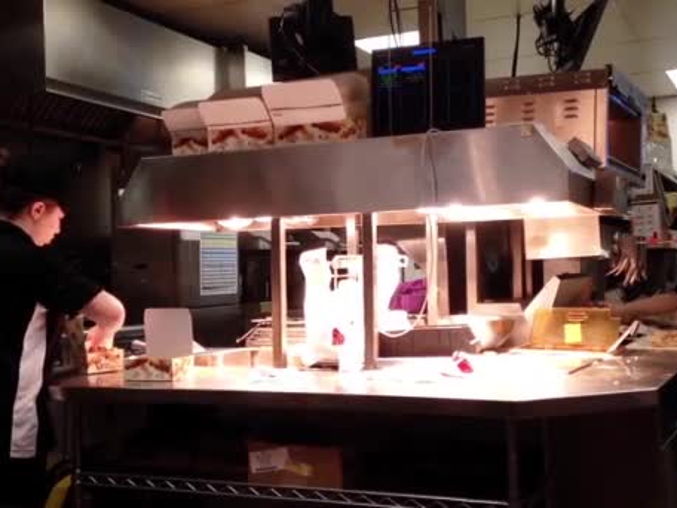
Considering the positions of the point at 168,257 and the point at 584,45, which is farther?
the point at 168,257

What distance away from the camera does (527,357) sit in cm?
252

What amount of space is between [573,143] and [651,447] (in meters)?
0.79

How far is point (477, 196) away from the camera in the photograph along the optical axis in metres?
2.03

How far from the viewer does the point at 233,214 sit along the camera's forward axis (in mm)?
2260

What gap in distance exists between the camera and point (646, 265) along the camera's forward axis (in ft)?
19.4

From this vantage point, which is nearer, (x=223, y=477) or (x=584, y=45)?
(x=223, y=477)

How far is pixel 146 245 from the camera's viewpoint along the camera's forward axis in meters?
4.88

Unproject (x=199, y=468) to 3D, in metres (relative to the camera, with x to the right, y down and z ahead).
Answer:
(-0.33, 0.52, 2.07)

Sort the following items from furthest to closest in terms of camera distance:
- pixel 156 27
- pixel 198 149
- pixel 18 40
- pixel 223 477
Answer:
1. pixel 156 27
2. pixel 18 40
3. pixel 198 149
4. pixel 223 477

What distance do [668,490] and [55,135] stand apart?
367cm

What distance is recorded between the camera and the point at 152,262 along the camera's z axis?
16.1 feet

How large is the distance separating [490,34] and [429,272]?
3.40 metres

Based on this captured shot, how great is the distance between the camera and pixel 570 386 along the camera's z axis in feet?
5.85

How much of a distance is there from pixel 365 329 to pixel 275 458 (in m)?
0.42

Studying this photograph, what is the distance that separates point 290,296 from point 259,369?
2936 mm

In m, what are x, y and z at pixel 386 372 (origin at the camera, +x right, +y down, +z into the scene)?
(0.12, 0.29, 2.14)

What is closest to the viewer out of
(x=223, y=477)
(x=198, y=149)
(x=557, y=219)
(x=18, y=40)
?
(x=223, y=477)

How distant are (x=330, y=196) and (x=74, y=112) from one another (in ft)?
8.82

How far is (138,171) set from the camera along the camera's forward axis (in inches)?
93.3

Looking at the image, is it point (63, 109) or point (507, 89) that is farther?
point (63, 109)

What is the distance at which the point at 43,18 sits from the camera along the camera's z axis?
153 inches

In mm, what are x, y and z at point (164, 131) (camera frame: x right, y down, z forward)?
(-1001, -703, 4924)
